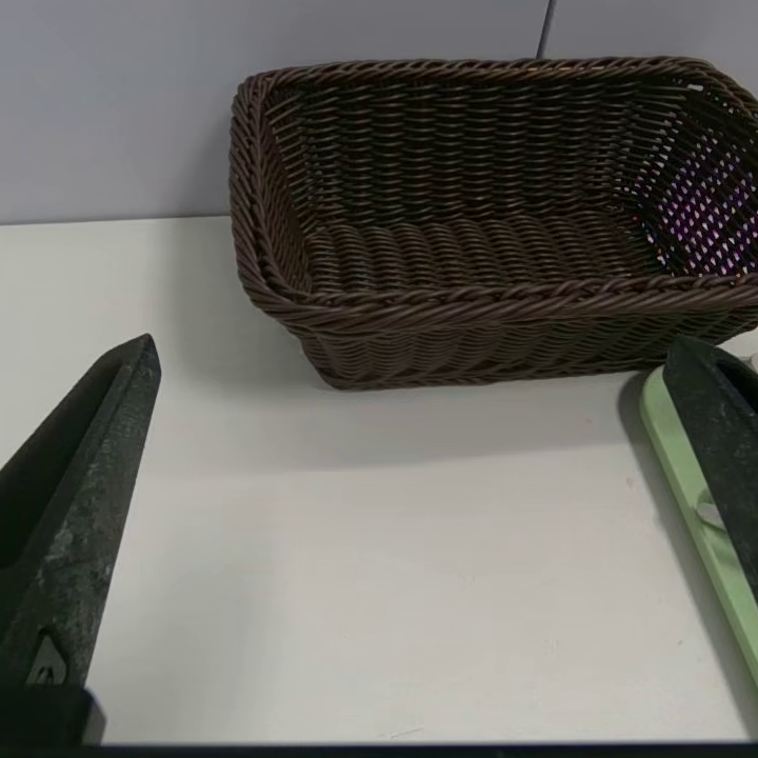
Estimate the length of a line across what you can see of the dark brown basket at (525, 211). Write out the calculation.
Actual size: about 19.4 cm
Edges: (539, 58), (559, 377)
Apparent size = sqrt((559 - 539)^2 + (377 - 58)^2) = 320 px
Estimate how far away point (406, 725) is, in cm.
27.4
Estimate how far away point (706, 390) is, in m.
0.107
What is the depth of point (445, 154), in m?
0.432
